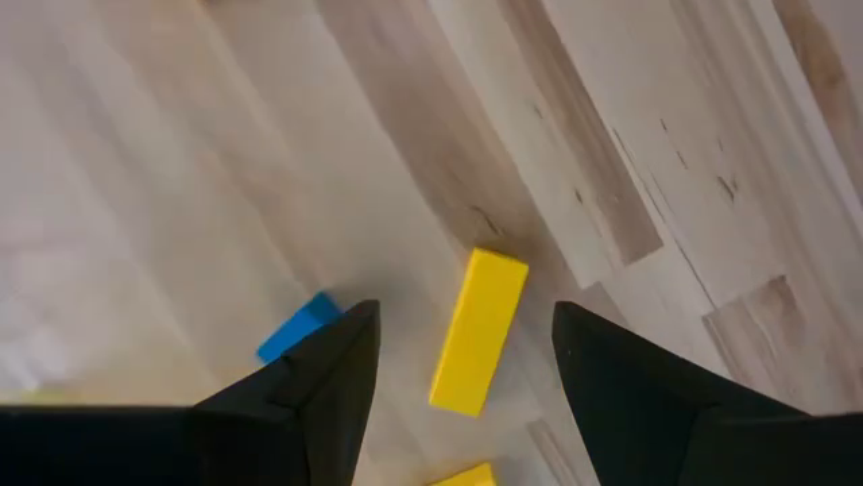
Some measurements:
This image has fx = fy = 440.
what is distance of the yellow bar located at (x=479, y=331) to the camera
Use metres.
~0.192 m

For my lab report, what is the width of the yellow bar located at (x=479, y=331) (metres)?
~0.026 m

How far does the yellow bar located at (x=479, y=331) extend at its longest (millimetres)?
~74 mm

